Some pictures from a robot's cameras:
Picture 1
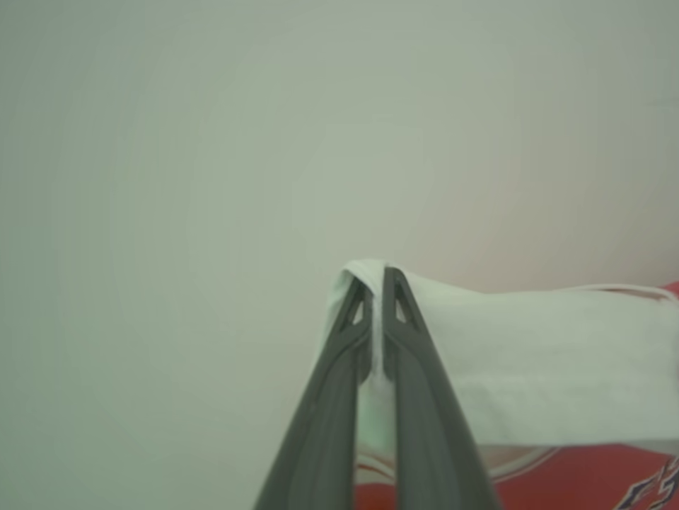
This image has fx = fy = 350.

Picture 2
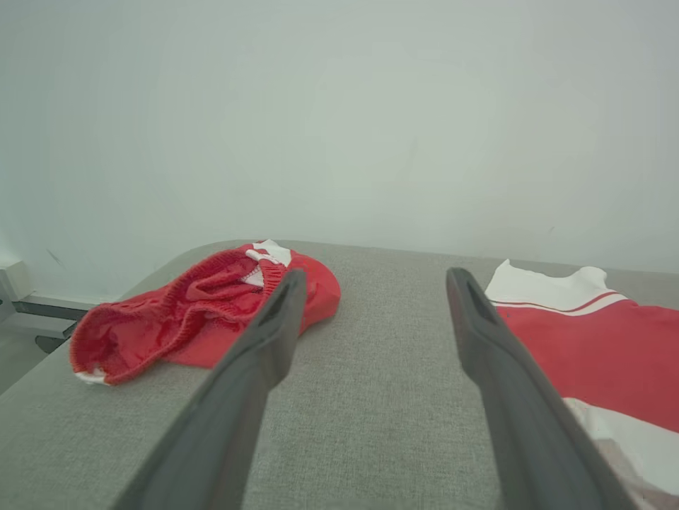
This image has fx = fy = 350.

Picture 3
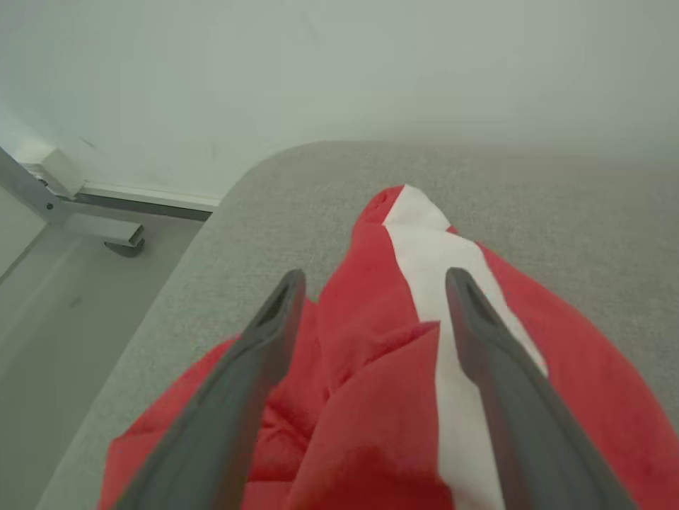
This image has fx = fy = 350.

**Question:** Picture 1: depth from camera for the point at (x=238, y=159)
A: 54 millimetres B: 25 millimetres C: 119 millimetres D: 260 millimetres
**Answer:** D

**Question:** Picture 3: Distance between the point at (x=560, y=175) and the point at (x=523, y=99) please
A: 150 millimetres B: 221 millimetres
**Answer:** A

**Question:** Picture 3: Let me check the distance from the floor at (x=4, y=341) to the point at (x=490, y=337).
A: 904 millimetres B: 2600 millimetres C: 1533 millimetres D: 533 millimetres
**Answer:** A

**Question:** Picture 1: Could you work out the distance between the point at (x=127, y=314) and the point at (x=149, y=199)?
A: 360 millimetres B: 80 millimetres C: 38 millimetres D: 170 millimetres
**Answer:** B

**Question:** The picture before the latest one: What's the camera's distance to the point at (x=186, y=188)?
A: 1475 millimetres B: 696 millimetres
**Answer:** B

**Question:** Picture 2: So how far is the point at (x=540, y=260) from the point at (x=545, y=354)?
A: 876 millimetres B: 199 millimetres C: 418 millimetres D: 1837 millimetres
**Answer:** C

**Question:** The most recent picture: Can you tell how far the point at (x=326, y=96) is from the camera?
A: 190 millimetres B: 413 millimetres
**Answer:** B

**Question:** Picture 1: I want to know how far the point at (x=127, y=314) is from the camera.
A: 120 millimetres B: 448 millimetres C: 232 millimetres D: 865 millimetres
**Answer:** C

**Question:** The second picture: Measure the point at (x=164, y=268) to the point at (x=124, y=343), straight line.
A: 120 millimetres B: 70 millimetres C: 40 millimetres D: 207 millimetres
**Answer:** D

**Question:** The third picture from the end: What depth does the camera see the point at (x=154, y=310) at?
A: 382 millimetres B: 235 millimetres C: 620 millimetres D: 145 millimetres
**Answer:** B

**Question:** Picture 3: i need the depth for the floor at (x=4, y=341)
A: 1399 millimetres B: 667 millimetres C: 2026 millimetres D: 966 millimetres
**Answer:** B

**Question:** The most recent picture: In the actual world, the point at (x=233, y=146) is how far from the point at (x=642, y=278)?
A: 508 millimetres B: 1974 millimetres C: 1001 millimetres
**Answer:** A

